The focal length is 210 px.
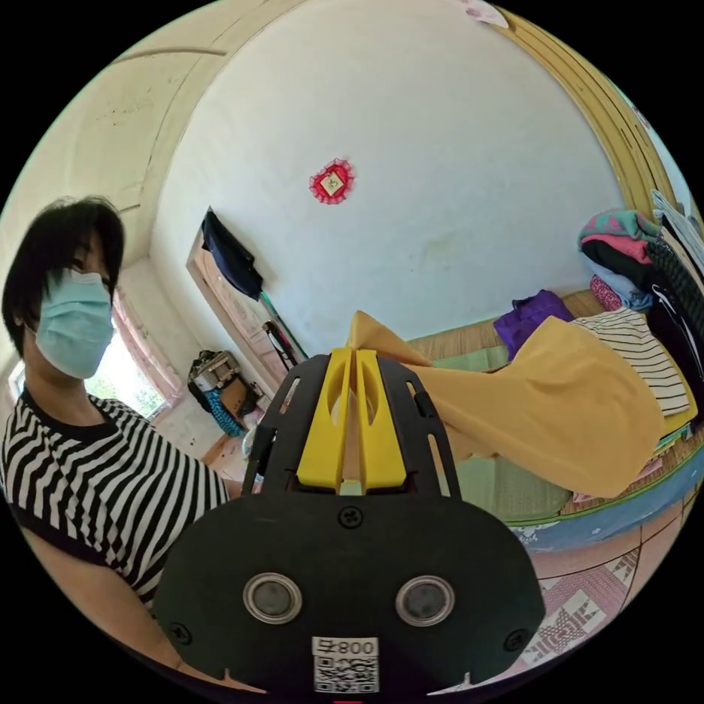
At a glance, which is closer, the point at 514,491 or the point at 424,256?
the point at 514,491

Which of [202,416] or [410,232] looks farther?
[202,416]

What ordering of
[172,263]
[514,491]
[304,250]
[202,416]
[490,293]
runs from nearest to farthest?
[514,491], [490,293], [304,250], [172,263], [202,416]

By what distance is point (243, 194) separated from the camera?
4.006 feet

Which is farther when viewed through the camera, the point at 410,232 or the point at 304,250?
the point at 304,250

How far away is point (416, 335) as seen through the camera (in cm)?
139.3

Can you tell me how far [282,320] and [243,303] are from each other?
56.8 cm

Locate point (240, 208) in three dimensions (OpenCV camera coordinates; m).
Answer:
(-0.881, -1.135, 1.313)

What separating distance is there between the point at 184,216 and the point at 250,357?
1935 millimetres

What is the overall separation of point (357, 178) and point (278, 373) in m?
2.234

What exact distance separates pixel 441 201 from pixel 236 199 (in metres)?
1.495

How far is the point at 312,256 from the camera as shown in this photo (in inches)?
53.39

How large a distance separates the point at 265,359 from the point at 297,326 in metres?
0.984

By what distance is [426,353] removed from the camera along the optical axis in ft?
3.904

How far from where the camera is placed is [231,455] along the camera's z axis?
292.8cm

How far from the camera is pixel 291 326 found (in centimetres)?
189.3

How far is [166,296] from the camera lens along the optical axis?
2735 mm

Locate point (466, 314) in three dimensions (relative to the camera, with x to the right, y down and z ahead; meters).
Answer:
(0.690, -0.225, 1.154)

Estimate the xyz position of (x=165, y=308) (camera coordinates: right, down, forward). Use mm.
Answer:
(-3186, -753, 2724)

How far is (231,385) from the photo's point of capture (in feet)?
9.238

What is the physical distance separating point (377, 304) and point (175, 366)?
3498 millimetres

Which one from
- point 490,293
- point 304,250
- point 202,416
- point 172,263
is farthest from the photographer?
point 202,416

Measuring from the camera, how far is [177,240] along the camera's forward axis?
6.124 ft
